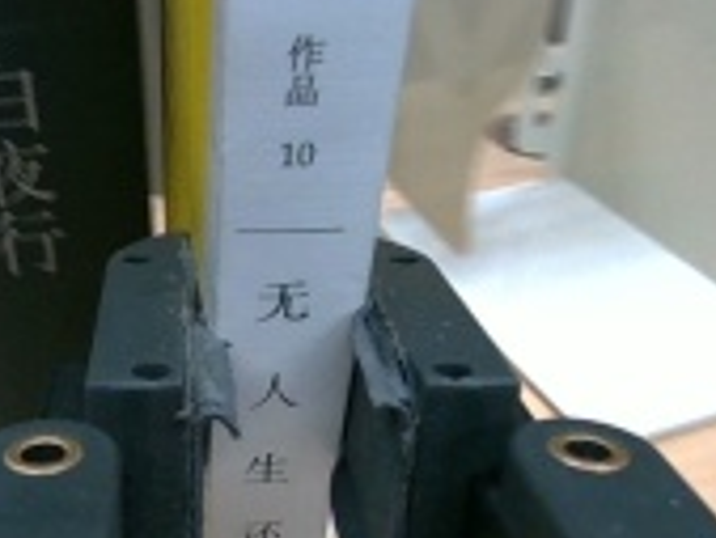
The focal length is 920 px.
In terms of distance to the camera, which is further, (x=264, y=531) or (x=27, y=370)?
(x=27, y=370)

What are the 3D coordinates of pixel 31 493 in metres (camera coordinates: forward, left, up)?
(0.066, 0.025, -0.017)

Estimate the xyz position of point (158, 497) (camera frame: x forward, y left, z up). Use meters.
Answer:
(0.080, 0.018, -0.021)

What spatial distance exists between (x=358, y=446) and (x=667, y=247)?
27.0 cm

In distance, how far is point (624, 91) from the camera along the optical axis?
1.138ft

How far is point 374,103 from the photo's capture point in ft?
0.276

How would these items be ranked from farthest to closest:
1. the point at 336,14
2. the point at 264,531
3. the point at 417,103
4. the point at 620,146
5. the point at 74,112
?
the point at 620,146 > the point at 417,103 > the point at 74,112 > the point at 264,531 > the point at 336,14

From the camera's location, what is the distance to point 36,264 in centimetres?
13.6

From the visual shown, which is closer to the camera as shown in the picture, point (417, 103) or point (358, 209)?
point (358, 209)

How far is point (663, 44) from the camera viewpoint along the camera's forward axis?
327 millimetres

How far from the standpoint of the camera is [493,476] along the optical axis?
8.5 cm

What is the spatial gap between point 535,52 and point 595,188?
0.123 metres

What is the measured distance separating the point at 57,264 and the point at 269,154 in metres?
0.066

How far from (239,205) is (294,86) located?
0.039 feet

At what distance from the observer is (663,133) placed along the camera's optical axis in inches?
13.17

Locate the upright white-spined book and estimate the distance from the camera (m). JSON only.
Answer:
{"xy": [281, 357], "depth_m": 0.094}

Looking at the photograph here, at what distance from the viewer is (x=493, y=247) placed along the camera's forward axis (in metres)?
0.341

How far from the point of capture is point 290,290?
3.56 inches
